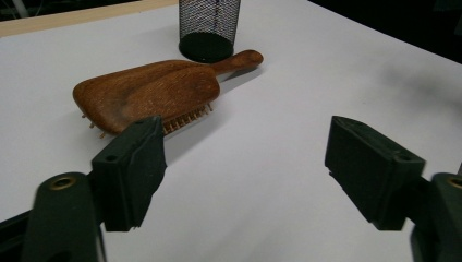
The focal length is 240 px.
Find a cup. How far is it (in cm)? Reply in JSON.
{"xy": [209, 16], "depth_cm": 28.7}
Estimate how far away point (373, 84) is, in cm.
35.8
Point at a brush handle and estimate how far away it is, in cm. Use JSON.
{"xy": [247, 59], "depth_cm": 31.0}
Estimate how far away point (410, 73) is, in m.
0.399
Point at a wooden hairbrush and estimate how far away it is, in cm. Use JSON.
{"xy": [169, 88], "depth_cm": 21.7}
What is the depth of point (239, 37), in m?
0.402
